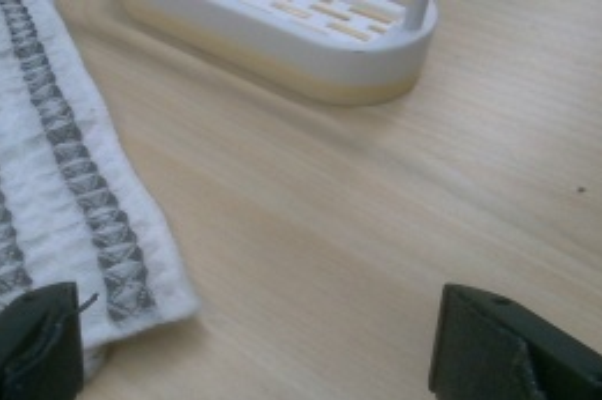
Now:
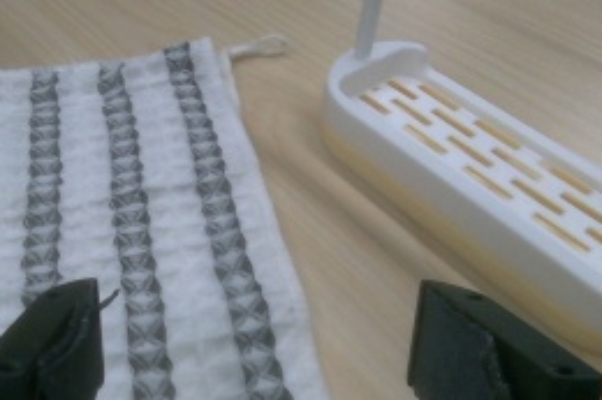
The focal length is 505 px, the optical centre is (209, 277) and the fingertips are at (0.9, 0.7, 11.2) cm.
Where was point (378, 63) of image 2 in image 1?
out of view
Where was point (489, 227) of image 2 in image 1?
[244, 24]
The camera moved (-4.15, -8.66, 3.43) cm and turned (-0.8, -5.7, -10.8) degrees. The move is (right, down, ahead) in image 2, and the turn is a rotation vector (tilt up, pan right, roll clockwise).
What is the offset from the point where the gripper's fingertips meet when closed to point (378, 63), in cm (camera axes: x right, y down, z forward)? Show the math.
In image 1: out of view, so can't triangulate
Depth by eye ≈ 22.6 cm
Right of the camera = (x − centre x) × depth / focal length = (378 − 209) × 22.6 / 505 = 7.6 cm
Down from the camera = (y − centre y) × depth / focal length = (63 − 277) × 22.6 / 505 = -9.6 cm
From the fingertips = (right, down, depth) − fingertips = (7.6, -9.6, 22.6) − (0.9, 0.7, 11.2) = (6.7, -10.3, 11.4) cm
If I closed now, would that point be between the fingertips? no
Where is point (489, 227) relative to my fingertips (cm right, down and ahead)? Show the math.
In image 1: (244, 24)
Lens distortion: small
Corrected for the turn = (244, 24) rotated by (0.8, 5.7, 10.8) degrees = (344, 27)
Shift in y = 27 − 227 = -200 px
Pixels from centre = 27 − 277 = -250 px
Depth = (focal length × move down − pixels from centre × move ahead) / shift = (505 × (-8.66) − (-250) × 3.43) / (-200) = (-4373.3 − (-857.5)) / (-200) = -3515.8 / (-200) = 17.6 cm
Right of the camera = (x − centre x) × depth / focal length = (489 − 209) × 17.6 / 505 = 9.8 cm
Down from the camera = (y − centre y) × depth / focal length = (227 − 277) × 17.6 / 505 = -1.7 cm
From the fingertips = (right, down, depth) − fingertips = (9.8, -1.7, 17.6) − (0.9, 0.7, 11.2) = (8.9, -2.4, 6.4) cm
If I closed now, would that point be between the fingertips? no
